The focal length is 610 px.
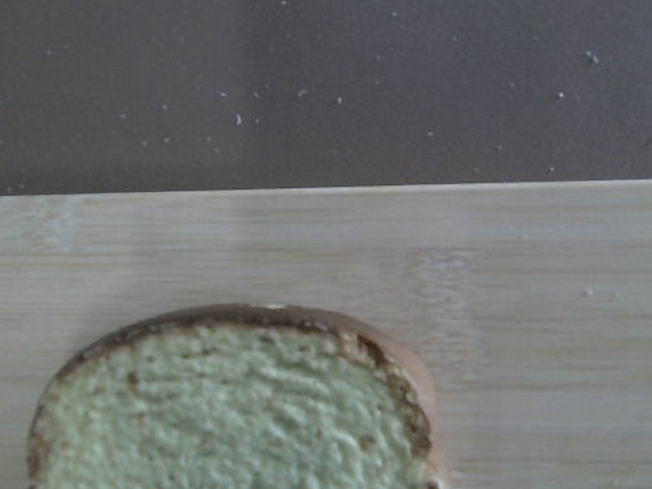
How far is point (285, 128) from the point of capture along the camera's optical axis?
187mm

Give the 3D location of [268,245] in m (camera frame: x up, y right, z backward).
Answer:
(0.000, -0.016, -0.170)

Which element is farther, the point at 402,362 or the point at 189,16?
the point at 189,16

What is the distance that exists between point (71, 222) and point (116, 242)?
1.4 centimetres

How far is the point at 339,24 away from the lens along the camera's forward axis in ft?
0.611

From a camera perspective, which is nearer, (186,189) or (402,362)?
(402,362)

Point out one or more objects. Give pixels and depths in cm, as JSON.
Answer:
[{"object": "board", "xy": [592, 297], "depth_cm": 15.8}]

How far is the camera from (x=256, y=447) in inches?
5.78

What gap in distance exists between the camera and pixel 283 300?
0.553 feet

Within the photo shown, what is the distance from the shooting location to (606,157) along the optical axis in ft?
0.572

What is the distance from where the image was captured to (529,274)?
16.0 cm

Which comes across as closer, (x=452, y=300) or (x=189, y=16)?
(x=452, y=300)

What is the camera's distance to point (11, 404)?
6.93 inches

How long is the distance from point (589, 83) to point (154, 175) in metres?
0.133

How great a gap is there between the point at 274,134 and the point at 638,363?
0.122 meters

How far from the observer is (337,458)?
14.5 cm

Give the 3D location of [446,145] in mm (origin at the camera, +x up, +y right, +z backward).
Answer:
(30, 36, -181)

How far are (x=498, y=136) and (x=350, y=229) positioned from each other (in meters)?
0.054
